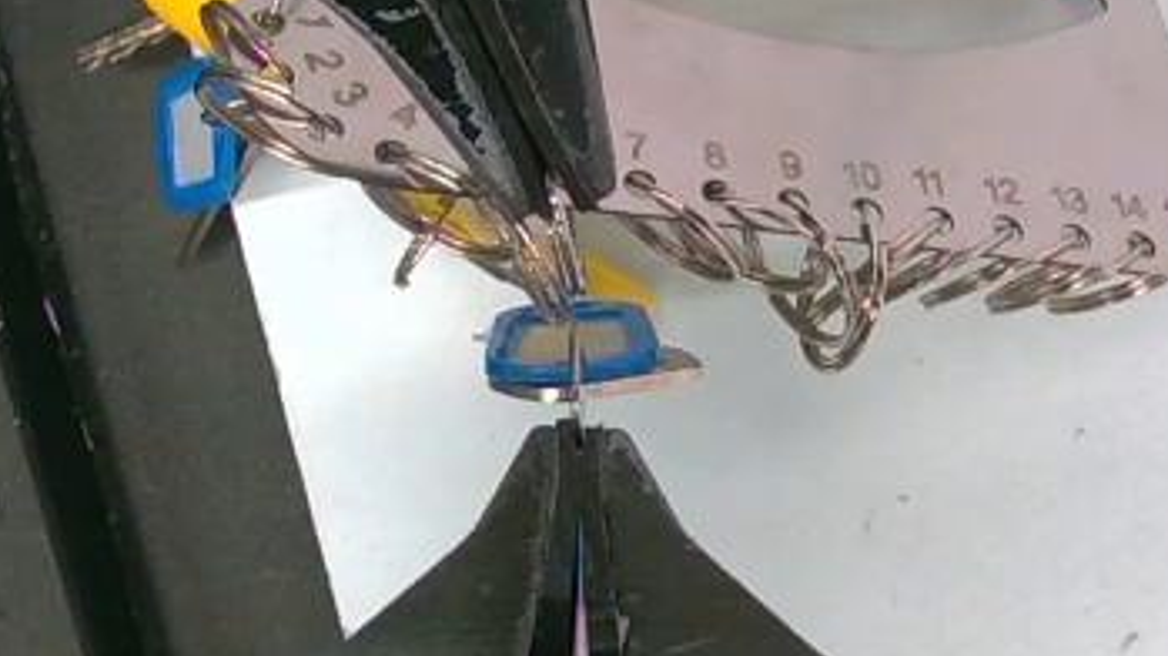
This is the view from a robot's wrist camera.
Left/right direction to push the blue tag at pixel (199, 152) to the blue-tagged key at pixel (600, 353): right.
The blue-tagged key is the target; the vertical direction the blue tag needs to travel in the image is down.
